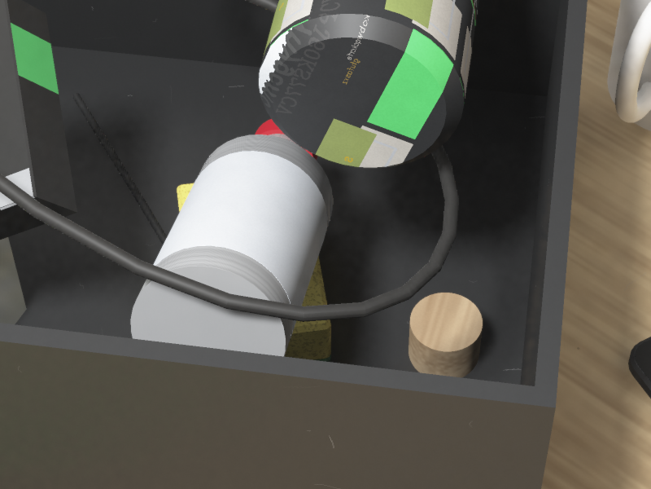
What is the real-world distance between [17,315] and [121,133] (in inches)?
4.70

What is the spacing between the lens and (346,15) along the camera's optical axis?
0.61m

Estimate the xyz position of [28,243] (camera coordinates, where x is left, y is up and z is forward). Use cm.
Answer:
(13.9, 0.1, 79.1)

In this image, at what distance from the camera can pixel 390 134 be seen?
0.64 metres

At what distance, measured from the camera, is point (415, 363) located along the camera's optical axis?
29.23 inches

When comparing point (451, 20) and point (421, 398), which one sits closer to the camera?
point (421, 398)

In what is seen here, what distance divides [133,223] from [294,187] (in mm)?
143

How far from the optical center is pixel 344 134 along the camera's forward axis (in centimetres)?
64.6

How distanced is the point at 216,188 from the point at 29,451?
130 mm

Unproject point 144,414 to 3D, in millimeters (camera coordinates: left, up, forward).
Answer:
(62, -58, 576)

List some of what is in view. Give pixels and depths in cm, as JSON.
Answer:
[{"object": "cylinder", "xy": [445, 335], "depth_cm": 72.9}]

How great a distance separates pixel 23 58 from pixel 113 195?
0.15m

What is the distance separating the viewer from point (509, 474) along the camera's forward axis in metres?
0.57

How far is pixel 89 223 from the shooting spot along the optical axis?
2.619 feet

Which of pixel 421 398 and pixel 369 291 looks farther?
pixel 369 291

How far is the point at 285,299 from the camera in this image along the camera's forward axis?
627 mm

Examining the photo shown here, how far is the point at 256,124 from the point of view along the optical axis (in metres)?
0.84

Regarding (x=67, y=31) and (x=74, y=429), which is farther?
(x=67, y=31)
